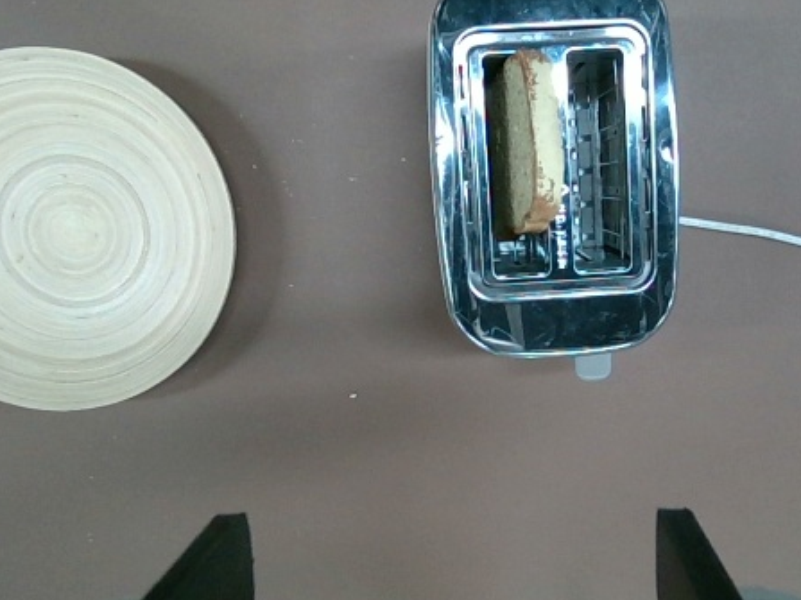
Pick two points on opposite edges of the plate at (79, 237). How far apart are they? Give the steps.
Real span ≈ 30.0 cm
Opposite edges: (79, 52), (79, 409)
Apparent span = 409 − 52 = 357 px
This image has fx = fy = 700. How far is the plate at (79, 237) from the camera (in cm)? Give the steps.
Distance from the camera = focal length × real span ÷ apparent span = 700 × 30.0 ÷ 357 = 58.8 cm
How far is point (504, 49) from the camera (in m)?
0.425
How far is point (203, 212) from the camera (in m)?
0.590
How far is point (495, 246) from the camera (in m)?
0.453
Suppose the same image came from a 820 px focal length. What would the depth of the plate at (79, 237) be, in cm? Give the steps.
Distance from the camera = focal length × real span ÷ apparent span = 820 × 30.0 ÷ 357 = 68.9 cm
